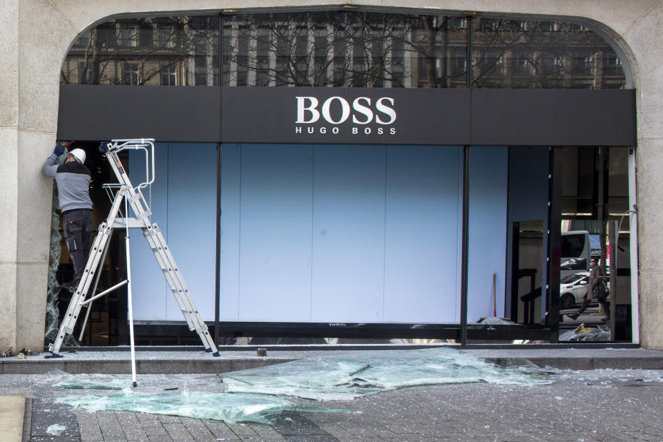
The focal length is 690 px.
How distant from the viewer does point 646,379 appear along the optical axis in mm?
7457

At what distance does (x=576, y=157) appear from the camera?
915 cm

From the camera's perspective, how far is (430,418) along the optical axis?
5656 millimetres

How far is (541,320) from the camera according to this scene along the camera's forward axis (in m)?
9.46

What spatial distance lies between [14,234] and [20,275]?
48 cm

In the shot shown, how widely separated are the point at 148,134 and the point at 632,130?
5965 mm

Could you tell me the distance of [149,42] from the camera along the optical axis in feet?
27.7

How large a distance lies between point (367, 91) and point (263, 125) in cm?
134

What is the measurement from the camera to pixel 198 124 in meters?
8.27

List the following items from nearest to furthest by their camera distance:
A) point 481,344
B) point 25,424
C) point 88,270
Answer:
point 25,424, point 88,270, point 481,344

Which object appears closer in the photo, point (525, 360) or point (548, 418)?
point (548, 418)

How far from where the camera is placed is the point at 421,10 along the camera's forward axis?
858 cm

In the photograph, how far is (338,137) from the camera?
27.6ft

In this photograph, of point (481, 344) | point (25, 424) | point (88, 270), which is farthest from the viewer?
point (481, 344)

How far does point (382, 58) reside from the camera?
28.4ft

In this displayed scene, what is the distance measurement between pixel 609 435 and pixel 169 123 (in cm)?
577

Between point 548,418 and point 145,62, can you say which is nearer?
point 548,418

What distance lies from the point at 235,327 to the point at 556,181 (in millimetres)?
4716

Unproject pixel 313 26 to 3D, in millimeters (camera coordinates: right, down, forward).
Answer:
(-221, -2436, 8633)

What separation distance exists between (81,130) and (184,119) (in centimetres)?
121

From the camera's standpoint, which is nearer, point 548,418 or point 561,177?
point 548,418

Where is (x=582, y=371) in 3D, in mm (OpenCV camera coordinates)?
(2902, 1737, 7965)

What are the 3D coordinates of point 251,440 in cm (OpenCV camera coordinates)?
(-57, 157, 493)
